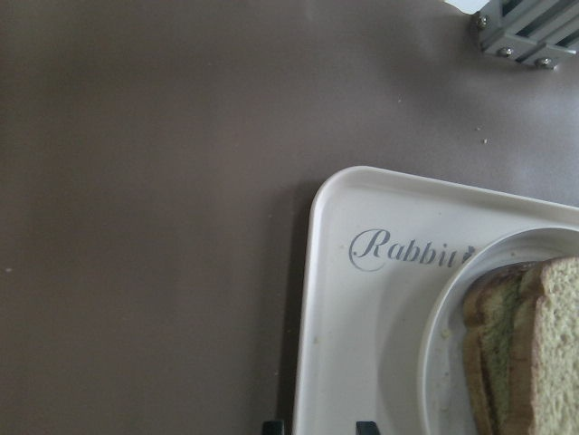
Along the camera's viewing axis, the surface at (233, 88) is 256 millimetres out.
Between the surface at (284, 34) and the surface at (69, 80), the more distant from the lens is the surface at (284, 34).
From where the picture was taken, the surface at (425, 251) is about 271 millimetres away.
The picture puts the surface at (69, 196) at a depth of 224 millimetres.
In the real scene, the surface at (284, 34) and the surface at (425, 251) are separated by 165 millimetres, point to point.
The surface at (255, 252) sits 245 millimetres from the camera.
